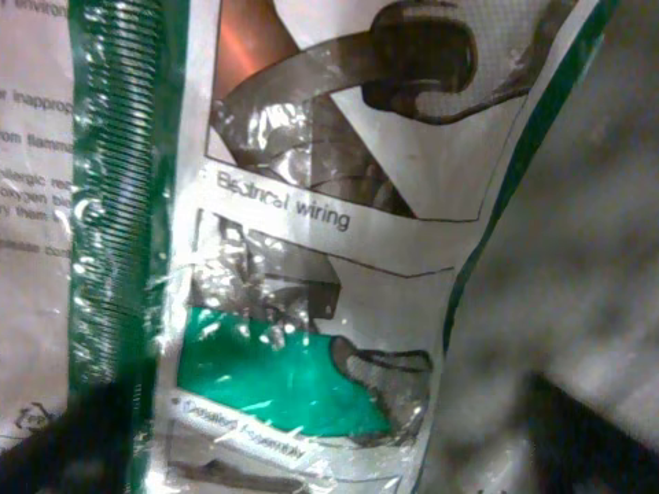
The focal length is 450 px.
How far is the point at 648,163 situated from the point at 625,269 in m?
0.027

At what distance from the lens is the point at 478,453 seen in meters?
0.140

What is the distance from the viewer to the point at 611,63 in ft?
0.360

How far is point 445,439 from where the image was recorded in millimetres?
141

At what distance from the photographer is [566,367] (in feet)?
0.419

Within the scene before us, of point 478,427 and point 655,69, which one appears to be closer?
point 655,69

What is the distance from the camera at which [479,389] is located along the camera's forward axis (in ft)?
0.443

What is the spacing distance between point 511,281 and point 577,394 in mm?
38

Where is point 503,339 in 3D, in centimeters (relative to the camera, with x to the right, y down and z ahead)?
(5.0, 2.7, 13.0)

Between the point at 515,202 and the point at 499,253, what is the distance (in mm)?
14

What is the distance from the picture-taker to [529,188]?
0.120 m

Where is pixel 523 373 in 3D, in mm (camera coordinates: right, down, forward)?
(56, 37, 131)

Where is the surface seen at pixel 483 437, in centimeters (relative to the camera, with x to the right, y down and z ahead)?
(4.7, 5.8, 13.8)

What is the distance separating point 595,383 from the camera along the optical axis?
12.7cm

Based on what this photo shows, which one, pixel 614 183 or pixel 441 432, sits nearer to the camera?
pixel 614 183

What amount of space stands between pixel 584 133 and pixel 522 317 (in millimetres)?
51

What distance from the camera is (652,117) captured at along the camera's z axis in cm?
11.0

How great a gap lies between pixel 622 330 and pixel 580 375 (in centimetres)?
1.7

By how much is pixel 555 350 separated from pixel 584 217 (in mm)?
38

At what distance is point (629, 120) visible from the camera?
112 mm
